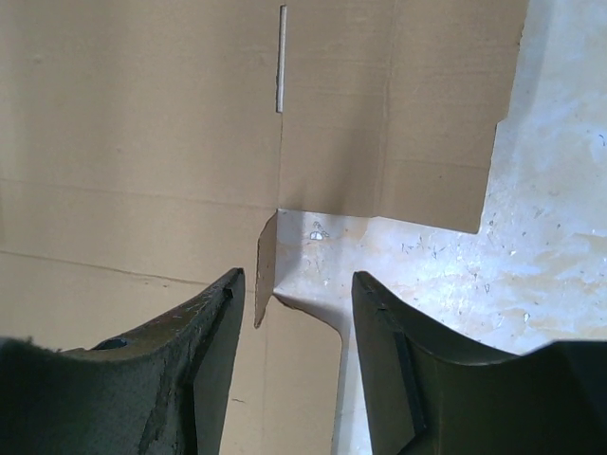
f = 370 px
(1) What's the distance to pixel (405, 280) from the camera position?
(A) 9.4 inches
(B) 16.4 inches
(C) 5.4 inches
Solution: A
(2) Give me the depth of pixel (456, 229).
(A) 8.8 inches
(B) 4.4 inches
Solution: A
(3) Camera-to-pixel (202, 26) range?
(A) 8.9 inches
(B) 5.0 inches
Solution: A
(4) What's the z-distance of pixel (108, 25) from the camera?
(A) 17.9 inches
(B) 9.5 inches
Solution: B
(5) Could you work out the distance between pixel (427, 382) and pixel (303, 54)?
(A) 33.2 inches
(B) 8.0 inches
(C) 4.0 inches
(D) 16.3 inches
Solution: B
(6) camera to pixel (418, 219) distance pls
(A) 8.9 inches
(B) 14.5 inches
Solution: A
(7) Which sits in front relative to the camera, pixel (427, 382) or pixel (303, 54)?
(A) pixel (303, 54)
(B) pixel (427, 382)
Solution: B
